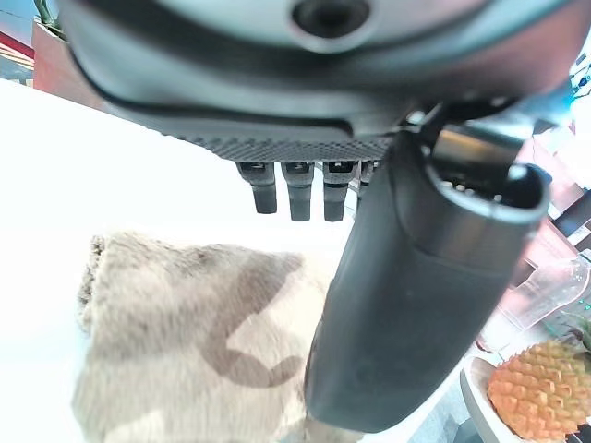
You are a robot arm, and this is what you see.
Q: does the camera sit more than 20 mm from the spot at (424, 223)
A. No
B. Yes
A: B
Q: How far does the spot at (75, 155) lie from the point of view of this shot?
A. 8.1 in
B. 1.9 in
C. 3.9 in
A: A
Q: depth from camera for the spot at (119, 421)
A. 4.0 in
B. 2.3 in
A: A
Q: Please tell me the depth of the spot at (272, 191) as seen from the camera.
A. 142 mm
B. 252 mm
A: A
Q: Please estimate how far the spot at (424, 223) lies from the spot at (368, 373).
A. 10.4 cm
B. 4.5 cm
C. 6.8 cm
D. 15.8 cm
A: B
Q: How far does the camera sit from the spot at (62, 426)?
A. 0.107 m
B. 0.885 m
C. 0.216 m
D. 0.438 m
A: A
